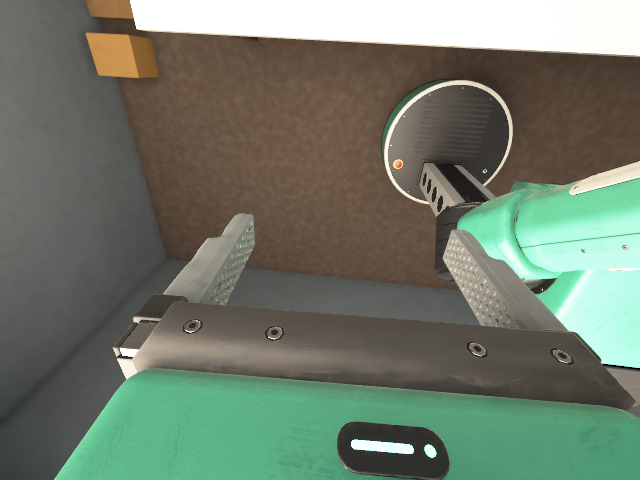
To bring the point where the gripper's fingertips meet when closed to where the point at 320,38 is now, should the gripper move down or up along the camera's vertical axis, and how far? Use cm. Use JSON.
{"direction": "up", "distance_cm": 55.0}

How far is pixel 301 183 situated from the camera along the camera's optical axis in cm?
179.9

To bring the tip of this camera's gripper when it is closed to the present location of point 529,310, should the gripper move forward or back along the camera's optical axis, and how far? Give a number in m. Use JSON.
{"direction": "back", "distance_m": 0.062}

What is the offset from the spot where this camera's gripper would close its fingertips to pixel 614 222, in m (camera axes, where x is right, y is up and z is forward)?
(0.230, 0.013, 0.074)

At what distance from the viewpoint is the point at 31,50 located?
1.17 m

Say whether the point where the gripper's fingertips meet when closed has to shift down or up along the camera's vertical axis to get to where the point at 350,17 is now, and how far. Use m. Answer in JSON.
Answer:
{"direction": "up", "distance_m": 0.584}

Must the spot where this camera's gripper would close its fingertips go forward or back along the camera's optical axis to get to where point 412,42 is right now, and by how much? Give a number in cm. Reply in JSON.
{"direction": "forward", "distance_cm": 59.4}

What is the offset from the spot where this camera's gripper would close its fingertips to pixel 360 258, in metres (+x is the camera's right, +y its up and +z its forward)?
(0.275, -0.135, 1.879)

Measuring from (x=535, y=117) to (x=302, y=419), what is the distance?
1.93 meters

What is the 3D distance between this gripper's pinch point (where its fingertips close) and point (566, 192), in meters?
0.26

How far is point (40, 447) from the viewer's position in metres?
1.13

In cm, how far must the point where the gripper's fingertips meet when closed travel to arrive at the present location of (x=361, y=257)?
189.9

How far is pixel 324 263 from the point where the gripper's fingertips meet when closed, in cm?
194.5

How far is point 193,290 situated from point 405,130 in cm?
140.5

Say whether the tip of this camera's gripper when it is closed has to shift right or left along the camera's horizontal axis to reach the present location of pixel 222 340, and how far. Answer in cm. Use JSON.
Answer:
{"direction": "left", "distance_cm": 4.1}

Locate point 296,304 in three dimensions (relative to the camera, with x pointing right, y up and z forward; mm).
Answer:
(-156, -429, 1885)

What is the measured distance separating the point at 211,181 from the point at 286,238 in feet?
2.05

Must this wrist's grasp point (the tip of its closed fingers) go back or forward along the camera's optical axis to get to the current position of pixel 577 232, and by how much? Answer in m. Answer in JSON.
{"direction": "forward", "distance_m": 0.103}

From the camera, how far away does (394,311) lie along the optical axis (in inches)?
73.84

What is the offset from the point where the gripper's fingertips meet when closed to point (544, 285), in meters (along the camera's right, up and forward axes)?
(0.305, -0.067, 0.243)
